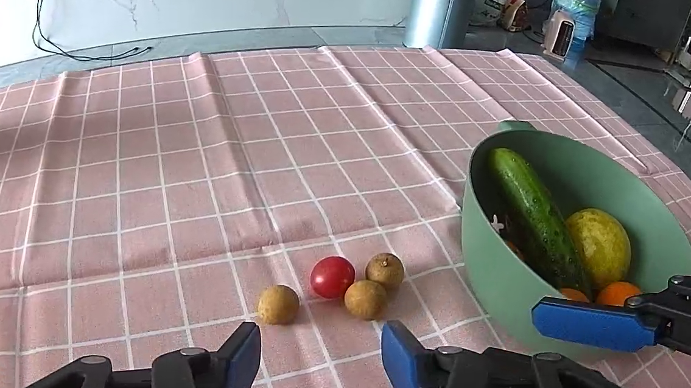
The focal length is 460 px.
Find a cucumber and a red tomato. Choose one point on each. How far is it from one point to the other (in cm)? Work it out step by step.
Cucumber: at (531, 218), depth: about 29.0 cm
Red tomato: at (333, 276), depth: about 28.3 cm
Difference across the image: about 14.2 cm
Depth difference = 29.0 - 28.3 = 0.7 cm
Distance = sqrt(difference across the image^2 + depth difference^2) = sqrt(14.2^2 + 0.7^2) = 14.2 cm
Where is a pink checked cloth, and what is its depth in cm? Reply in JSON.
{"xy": [135, 195], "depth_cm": 34.1}
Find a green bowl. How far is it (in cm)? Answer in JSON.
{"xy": [489, 243], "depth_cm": 24.8}
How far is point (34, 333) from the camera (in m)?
0.24
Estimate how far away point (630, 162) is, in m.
0.49
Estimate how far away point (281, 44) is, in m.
1.56
